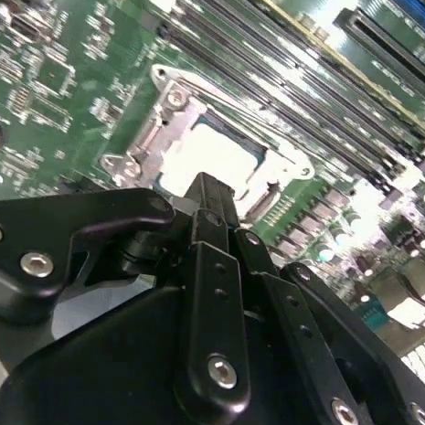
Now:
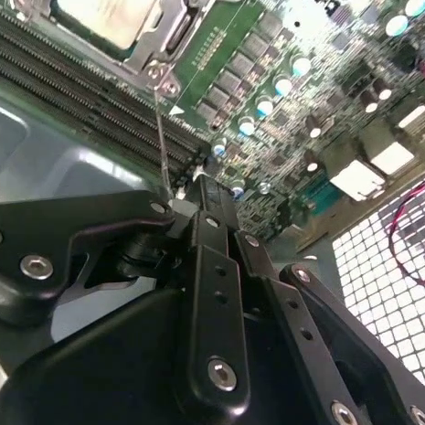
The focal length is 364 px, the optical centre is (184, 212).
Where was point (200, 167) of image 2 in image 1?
hidden
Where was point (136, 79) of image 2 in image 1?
hidden
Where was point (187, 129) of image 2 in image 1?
hidden
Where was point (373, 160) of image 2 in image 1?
[423, 297]
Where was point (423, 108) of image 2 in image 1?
out of view
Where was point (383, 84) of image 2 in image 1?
[423, 236]
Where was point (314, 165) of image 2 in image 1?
[367, 297]
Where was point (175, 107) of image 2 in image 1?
hidden
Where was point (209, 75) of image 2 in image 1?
[278, 229]
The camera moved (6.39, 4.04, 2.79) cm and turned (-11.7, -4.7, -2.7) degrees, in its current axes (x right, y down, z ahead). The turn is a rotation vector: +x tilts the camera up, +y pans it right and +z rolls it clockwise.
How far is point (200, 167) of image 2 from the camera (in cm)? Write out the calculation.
Match in image 1: hidden, so can't triangulate
Depth ≈ 21.4 cm
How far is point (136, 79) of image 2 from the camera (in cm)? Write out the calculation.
Match in image 1: hidden, so can't triangulate
Depth ≈ 19.4 cm
